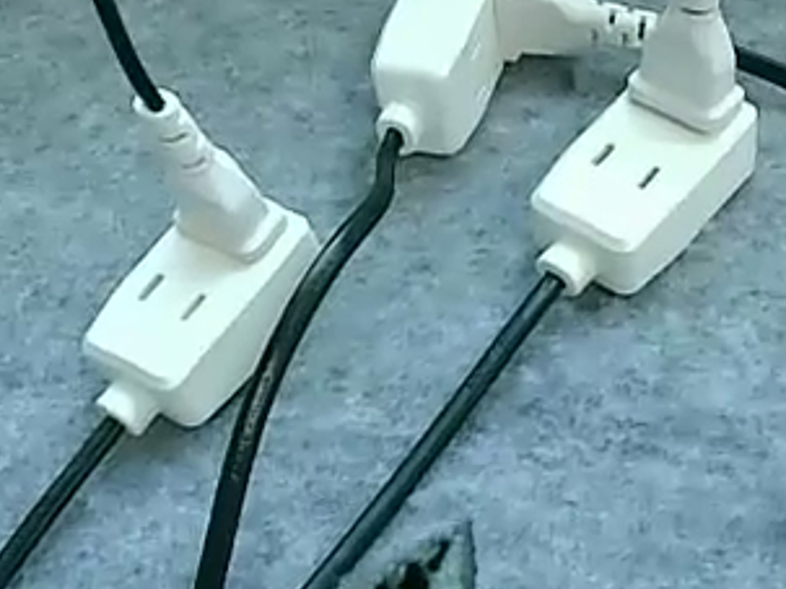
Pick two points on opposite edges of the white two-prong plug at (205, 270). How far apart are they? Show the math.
Physical size ≈ 5.4 cm
Edges: (171, 420), (232, 156)
Size in pixels = sqrt((232 - 171)^2 + (420 - 156)^2) = 271 px
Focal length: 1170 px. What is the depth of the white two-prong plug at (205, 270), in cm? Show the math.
Distance = focal length * physical size / size in pixels = 1170 * 5.4 / 271 = 23.3 cm
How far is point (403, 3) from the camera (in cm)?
26.6
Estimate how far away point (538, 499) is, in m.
0.225
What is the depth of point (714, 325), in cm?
24.2
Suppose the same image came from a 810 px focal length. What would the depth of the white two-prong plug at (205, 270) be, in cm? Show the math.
Distance = focal length * physical size / size in pixels = 810 * 5.4 / 271 = 16.1 cm
